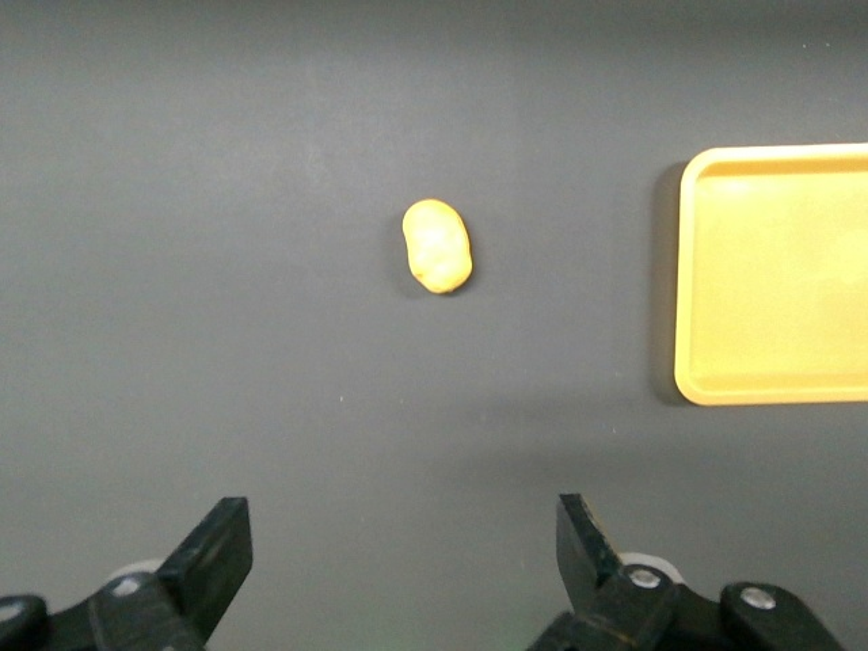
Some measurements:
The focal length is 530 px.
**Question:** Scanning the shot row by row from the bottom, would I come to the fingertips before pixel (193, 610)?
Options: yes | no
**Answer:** no

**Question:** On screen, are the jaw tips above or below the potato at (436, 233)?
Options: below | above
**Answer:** below

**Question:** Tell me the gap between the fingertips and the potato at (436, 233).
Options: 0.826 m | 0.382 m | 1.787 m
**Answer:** 0.382 m

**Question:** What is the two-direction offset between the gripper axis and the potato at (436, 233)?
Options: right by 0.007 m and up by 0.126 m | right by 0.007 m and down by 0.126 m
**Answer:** right by 0.007 m and up by 0.126 m

